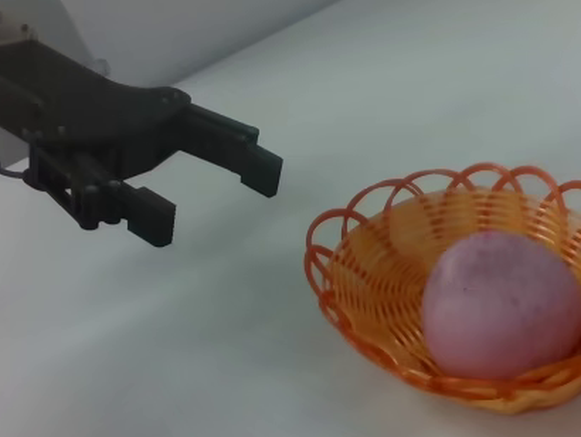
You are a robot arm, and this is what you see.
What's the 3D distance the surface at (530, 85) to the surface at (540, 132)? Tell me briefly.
Roughly 6.8 cm in a straight line.
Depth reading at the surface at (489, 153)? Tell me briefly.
Depth: 56.6 cm.
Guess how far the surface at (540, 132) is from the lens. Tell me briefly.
Maybe 56.6 cm.
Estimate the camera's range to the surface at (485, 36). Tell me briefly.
It's 72.0 cm away.
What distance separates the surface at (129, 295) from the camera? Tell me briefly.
The camera is 59.4 cm from the surface at (129, 295).
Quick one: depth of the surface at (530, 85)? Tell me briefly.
I'd say 62.1 cm.
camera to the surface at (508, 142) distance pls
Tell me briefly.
Depth: 56.9 cm.
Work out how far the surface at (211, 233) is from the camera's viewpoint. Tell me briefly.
Looks like 62.3 cm.
